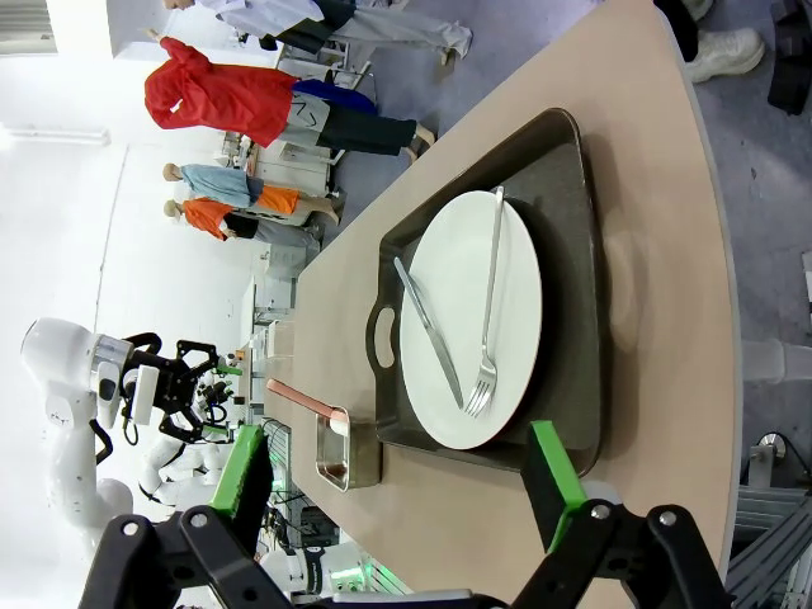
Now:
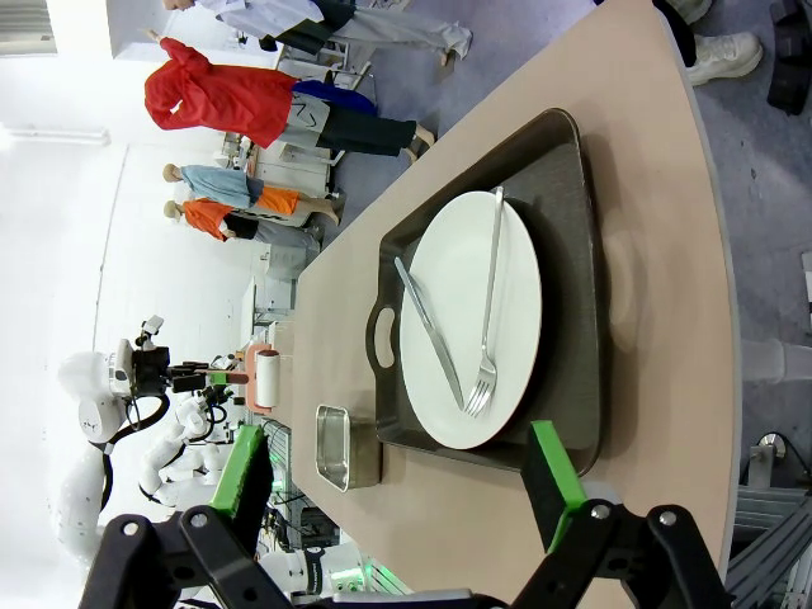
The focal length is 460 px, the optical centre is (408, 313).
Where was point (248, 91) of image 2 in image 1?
[248, 91]
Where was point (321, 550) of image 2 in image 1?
[321, 549]
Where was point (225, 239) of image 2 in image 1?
[225, 238]
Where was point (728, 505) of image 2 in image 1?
[729, 507]
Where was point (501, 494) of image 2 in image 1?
[501, 494]
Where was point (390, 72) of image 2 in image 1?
[390, 72]
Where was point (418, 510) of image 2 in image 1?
[417, 510]
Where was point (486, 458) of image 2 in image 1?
[486, 458]
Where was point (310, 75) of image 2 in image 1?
[310, 74]
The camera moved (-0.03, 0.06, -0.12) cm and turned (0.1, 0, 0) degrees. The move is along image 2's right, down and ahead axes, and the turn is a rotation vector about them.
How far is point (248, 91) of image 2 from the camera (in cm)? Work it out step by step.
Same point in image 1: (248, 91)
Lens distortion: too large to triangulate
Depth ≈ 202.3 cm
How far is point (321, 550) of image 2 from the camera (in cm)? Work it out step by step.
Same point in image 1: (321, 549)
Lens distortion: too large to triangulate
Depth ≈ 104.8 cm
